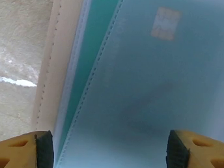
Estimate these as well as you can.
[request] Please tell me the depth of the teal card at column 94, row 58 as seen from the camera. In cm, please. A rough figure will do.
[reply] It's roughly 10 centimeters from the lens.
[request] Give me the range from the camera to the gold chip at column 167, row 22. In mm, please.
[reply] About 91 millimeters.
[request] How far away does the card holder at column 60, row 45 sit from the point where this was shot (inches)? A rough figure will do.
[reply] Approximately 4 inches.
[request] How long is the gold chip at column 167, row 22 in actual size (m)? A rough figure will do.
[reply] around 0.01 meters
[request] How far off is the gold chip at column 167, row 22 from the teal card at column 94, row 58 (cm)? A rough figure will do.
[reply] ~3 centimeters
